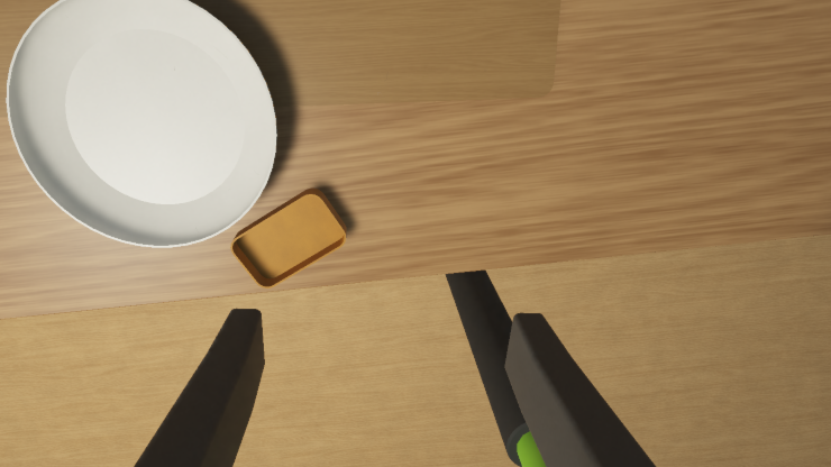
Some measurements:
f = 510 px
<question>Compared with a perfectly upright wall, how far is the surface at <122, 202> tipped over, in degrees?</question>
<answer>66 deg</answer>
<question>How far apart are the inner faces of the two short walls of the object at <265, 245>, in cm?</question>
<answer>11.9 cm</answer>
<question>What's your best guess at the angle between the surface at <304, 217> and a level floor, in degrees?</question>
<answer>0 deg</answer>
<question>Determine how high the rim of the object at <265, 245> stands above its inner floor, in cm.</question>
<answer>2.1 cm</answer>
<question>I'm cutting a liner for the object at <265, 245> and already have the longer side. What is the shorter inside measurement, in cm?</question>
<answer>7.0 cm</answer>
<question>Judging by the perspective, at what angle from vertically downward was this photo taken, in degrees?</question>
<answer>23 deg</answer>
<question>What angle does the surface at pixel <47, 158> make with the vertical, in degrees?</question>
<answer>52 deg</answer>
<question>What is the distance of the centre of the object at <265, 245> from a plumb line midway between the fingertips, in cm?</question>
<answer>16.8 cm</answer>
